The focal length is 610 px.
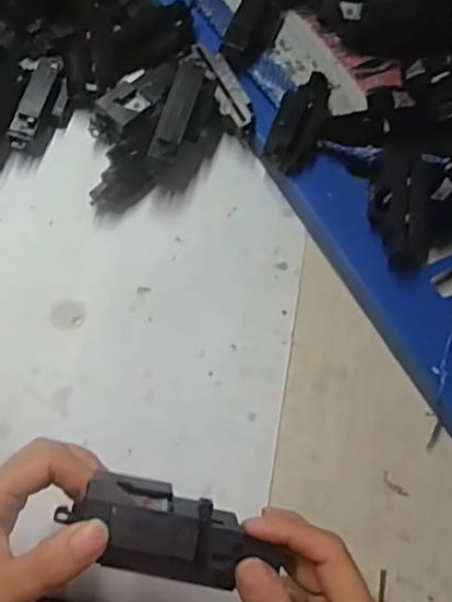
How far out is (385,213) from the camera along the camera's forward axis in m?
0.512

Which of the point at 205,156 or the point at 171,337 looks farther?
the point at 205,156

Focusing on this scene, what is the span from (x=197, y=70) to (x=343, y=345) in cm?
25.3

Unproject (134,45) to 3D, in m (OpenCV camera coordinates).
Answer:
(-0.089, -0.248, 0.575)

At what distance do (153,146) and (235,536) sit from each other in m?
0.313

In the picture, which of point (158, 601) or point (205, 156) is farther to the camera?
point (205, 156)

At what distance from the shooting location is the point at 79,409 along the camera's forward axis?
0.444m

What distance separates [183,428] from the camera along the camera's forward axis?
45.5 centimetres

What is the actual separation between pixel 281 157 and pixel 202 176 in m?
0.072

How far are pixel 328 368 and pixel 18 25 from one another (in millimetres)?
423

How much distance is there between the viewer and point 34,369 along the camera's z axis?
1.486ft

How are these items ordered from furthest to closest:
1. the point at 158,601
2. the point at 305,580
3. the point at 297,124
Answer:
the point at 297,124, the point at 158,601, the point at 305,580

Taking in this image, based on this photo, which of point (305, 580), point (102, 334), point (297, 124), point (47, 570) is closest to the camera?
point (47, 570)

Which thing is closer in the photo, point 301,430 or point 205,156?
point 301,430

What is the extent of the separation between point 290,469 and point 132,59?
0.397 metres

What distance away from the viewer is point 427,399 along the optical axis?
0.489m

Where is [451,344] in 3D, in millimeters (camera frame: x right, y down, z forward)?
(165, 32, 500)

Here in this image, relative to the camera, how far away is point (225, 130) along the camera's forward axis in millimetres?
567

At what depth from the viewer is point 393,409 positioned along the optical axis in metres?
0.496

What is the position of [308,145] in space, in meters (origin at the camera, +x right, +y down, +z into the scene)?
(0.066, -0.133, 0.533)

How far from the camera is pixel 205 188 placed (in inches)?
21.43

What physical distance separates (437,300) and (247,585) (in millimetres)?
312

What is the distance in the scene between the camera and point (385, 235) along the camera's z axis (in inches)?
20.31
